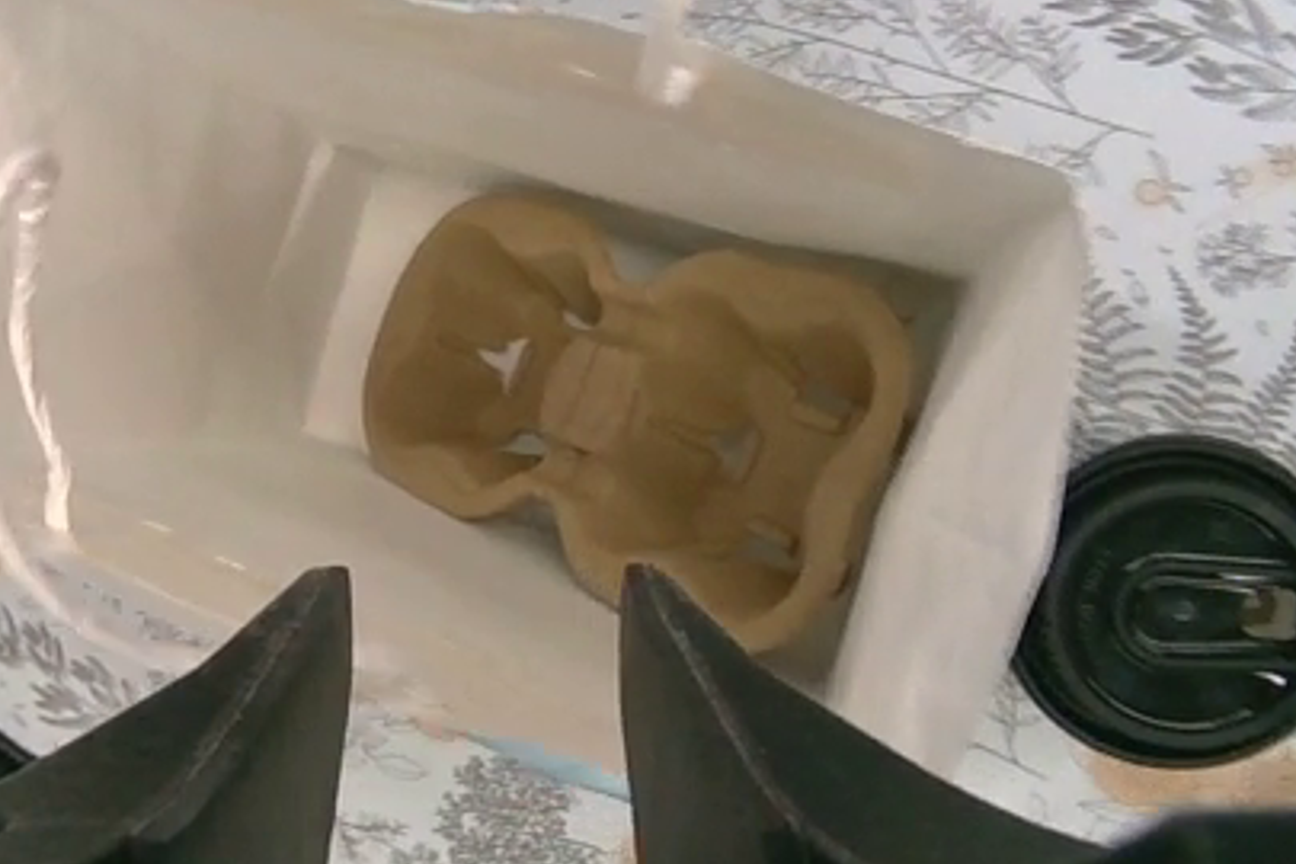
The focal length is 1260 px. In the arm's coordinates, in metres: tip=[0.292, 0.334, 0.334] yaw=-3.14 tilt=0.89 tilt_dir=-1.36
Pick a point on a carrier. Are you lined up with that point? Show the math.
Carrier: pixel (638, 404)
Where the gripper would land if lowered straight down: (698, 491)
Gap right in the image ≈ -0.017 m
Gap up in the image ≈ 0.027 m
Image right, in the arm's axes = (cos(yaw), sin(yaw)) = (cos(-3.14), sin(-3.14)) = (-1.000, -0.002)
Image up, in the arm's axes = (-sin(yaw), cos(yaw)) = (0.002, -1.000)
Move = gap right · image right + gap up · image up = -0.017 · (-1.000, -0.002) + 0.027 · (0.002, -1.000) = (0.017, -0.027) m
New position = tip + move = (0.292, 0.334) + (0.017, -0.027) = (0.309, 0.307) m
Distance to move = √(0.017² + (-0.027)²) = 0.032 m
Lined up (within 0.02 m)? 0.032 ≥ 0.02, so no
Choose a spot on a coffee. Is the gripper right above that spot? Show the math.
Coffee: pixel (1185, 606)
Where the gripper would land if lowered straight down: (698, 491)
Gap right in the image ≈ 0.129 m
Gap up in the image ≈ -0.026 m
Image right, in the arm's axes = (cos(yaw), sin(yaw)) = (cos(-3.14), sin(-3.14)) = (-1.000, -0.002)
Image up, in the arm's axes = (-sin(yaw), cos(yaw)) = (0.002, -1.000)
Move = gap right · image right + gap up · image up = 0.129 · (-1.000, -0.002) + (-0.026) · (0.002, -1.000) = (-0.129, 0.026) m
New position = tip + move = (0.292, 0.334) + (-0.129, 0.026) = (0.163, 0.360) m
Distance to move = √((-0.129)² + 0.026²) = 0.132 m
Lined up (within 0.02 m)? 0.132 ≥ 0.02, so no
